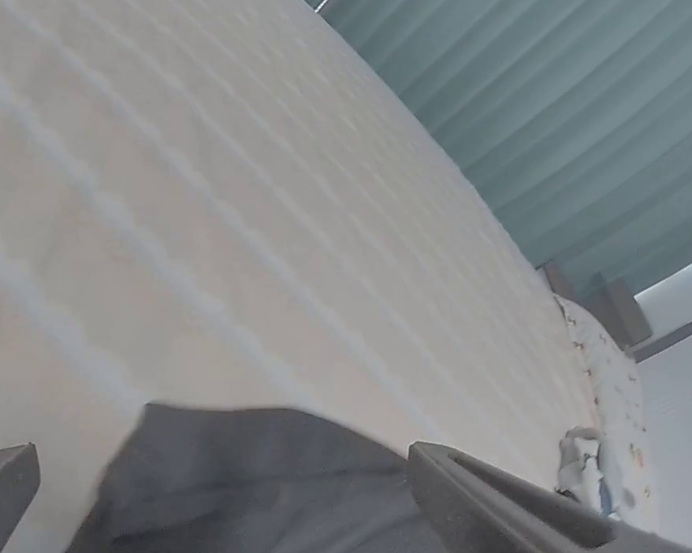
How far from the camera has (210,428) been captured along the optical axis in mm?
188

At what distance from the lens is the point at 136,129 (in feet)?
0.815

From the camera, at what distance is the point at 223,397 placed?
0.209 m

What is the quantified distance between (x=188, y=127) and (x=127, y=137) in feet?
0.223

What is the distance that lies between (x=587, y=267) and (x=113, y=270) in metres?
1.878

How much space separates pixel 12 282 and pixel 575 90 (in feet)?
5.332

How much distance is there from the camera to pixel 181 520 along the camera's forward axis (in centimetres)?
14.9

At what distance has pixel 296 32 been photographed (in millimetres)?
705

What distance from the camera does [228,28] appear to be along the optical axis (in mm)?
470

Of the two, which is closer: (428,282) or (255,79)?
(255,79)

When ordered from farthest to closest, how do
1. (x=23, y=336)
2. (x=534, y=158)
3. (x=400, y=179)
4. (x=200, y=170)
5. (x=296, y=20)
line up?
1. (x=534, y=158)
2. (x=296, y=20)
3. (x=400, y=179)
4. (x=200, y=170)
5. (x=23, y=336)

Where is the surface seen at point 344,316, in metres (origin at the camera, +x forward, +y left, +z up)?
(0.339, 0.000, -0.032)

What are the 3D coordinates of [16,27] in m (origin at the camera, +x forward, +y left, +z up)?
(0.196, 0.223, 0.183)

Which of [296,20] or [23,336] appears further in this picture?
[296,20]

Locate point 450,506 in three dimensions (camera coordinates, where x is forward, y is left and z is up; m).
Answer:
(0.081, -0.024, -0.047)

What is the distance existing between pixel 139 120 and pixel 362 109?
533 mm

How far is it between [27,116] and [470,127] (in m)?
1.475

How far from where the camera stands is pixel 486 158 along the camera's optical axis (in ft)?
4.894

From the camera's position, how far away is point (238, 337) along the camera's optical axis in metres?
0.238

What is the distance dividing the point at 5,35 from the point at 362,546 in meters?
0.410

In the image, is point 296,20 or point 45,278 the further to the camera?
point 296,20

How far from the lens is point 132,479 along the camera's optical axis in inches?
5.58

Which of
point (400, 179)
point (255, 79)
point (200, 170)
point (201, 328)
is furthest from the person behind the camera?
point (400, 179)
